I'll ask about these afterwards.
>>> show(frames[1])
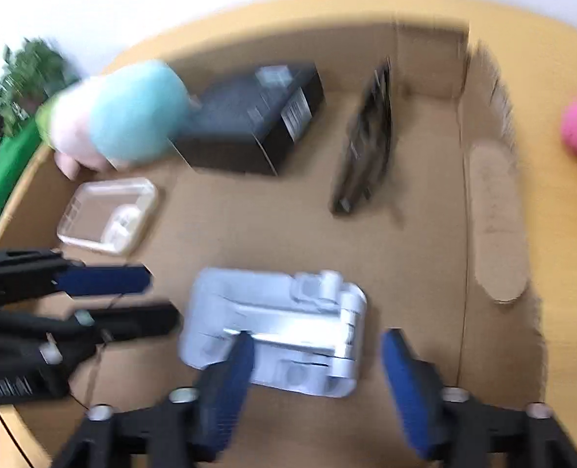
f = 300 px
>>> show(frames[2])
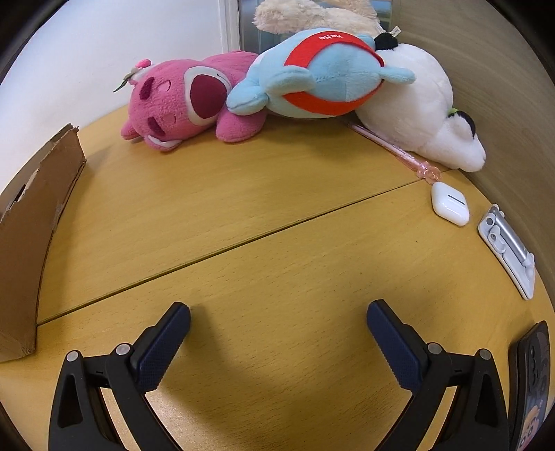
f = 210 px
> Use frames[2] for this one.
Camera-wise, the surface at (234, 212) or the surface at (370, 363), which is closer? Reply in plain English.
Of the surface at (370, 363) and the surface at (234, 212), the one nearer the lens is the surface at (370, 363).
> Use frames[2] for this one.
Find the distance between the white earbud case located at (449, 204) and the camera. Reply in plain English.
The depth at the white earbud case located at (449, 204) is 146 millimeters.
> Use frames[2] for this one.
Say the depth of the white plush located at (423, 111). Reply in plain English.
Measured from the camera, the white plush located at (423, 111) is 159 millimeters away.
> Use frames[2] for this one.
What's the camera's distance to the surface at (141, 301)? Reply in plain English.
In camera coordinates, the surface at (141, 301) has a depth of 111 millimeters.
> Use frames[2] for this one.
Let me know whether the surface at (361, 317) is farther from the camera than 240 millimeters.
No
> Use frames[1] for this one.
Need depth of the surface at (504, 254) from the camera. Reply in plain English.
The surface at (504, 254) is at a depth of 100 millimeters.
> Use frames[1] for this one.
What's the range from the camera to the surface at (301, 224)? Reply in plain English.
Looking through the camera, the surface at (301, 224) is about 212 millimeters away.
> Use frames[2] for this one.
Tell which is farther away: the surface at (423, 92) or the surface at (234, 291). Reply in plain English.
Measured from the camera, the farther of the surface at (423, 92) and the surface at (234, 291) is the surface at (423, 92).
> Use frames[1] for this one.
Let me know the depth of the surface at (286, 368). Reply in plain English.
The depth at the surface at (286, 368) is 155 millimeters.
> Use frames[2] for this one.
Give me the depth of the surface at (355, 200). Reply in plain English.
Along the camera's viewing axis, the surface at (355, 200) is 164 millimeters out.
